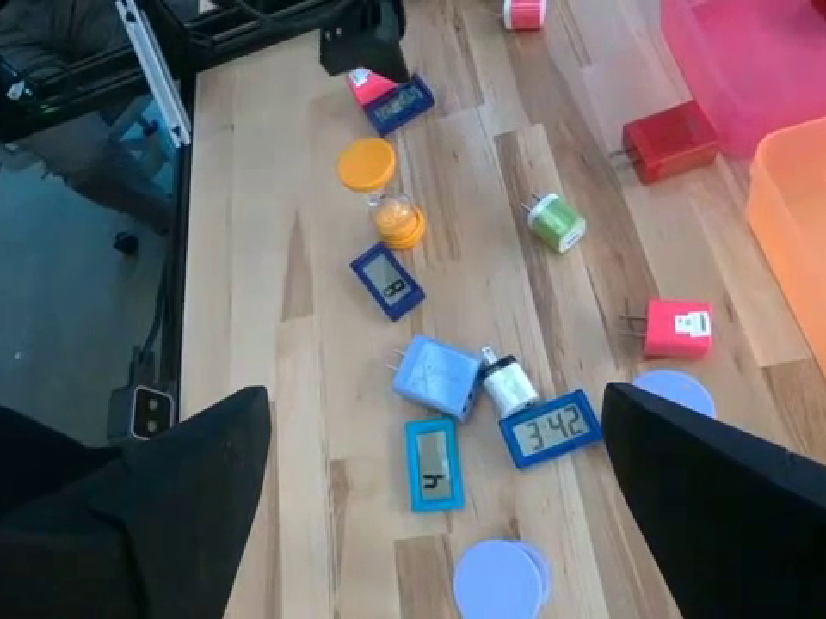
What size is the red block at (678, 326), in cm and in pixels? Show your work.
Real span ≈ 3.6 cm
Endpoints: (678, 301), (678, 356)
Span in the image = 356 - 301 = 55 px
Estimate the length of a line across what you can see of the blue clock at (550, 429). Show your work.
Real span ≈ 3.5 cm
Endpoints: (541, 405), (560, 454)
Span in the image = sqrt((560 - 541)^2 + (454 - 405)^2) = 53 px
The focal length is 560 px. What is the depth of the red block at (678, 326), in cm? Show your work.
Distance from the camera = focal length * real span / span in the image = 560 * 3.6 / 55 = 36.7 cm
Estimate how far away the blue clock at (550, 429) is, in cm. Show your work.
Distance from the camera = focal length * real span / span in the image = 560 * 3.5 / 53 = 37.0 cm
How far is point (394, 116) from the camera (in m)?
0.532
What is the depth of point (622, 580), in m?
0.343
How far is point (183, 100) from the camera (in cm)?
65.3
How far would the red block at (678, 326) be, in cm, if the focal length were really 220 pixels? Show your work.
Distance from the camera = focal length * real span / span in the image = 220 * 3.6 / 55 = 14.4 cm
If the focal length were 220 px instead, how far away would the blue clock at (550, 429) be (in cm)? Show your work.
Distance from the camera = focal length * real span / span in the image = 220 * 3.5 / 53 = 14.5 cm
